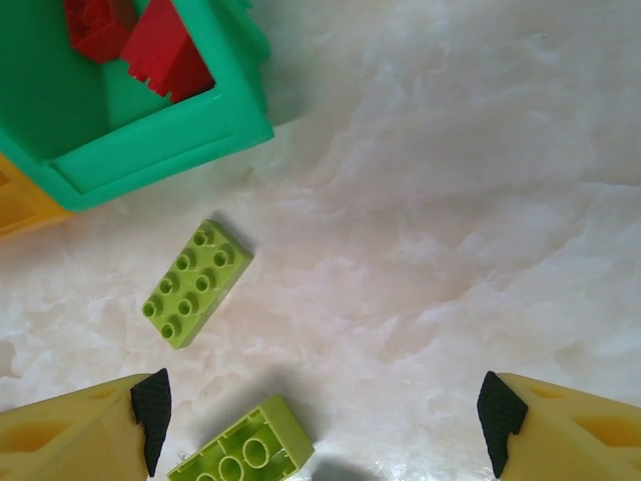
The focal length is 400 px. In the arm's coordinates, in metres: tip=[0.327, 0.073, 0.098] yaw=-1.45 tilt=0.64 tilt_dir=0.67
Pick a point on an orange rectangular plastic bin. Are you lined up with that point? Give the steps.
Orange rectangular plastic bin: pixel (27, 209)
Spot straight below the gripper: (393, 339)
Error right in the picture: about -0.185 m
Error up in the picture: about 0.065 m
Picture right, in the arm's axes = (cos(yaw), sin(yaw)) = (cos(-1.45), sin(-1.45)) = (0.121, -0.993)
Picture up, in the arm's axes = (-sin(yaw), cos(yaw)) = (0.993, 0.121)
Move = error right * picture right + error up * picture up = -0.185 * (0.121, -0.993) + 0.065 * (0.993, 0.121) = (0.042, 0.192) m
Target = tip + move = (0.327, 0.073) + (0.042, 0.192) = (0.369, 0.265) m
Distance to move = sqrt(0.042^2 + 0.192^2) = 0.197 m
Lined up (within 0.02 m)? 0.197 >= 0.02, so no
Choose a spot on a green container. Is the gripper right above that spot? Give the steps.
Green container: pixel (85, 129)
Spot straight below the gripper: (393, 339)
Error right in the picture: about -0.161 m
Error up in the picture: about 0.109 m
Picture right, in the arm's axes = (cos(yaw), sin(yaw)) = (cos(-1.45), sin(-1.45)) = (0.121, -0.993)
Picture up, in the arm's axes = (-sin(yaw), cos(yaw)) = (0.993, 0.121)
Move = error right * picture right + error up * picture up = -0.161 * (0.121, -0.993) + 0.109 * (0.993, 0.121) = (0.089, 0.173) m
Target = tip + move = (0.327, 0.073) + (0.089, 0.173) = (0.416, 0.246) m
Distance to move = sqrt(0.089^2 + 0.173^2) = 0.195 m
Lined up (within 0.02 m)? 0.195 >= 0.02, so no
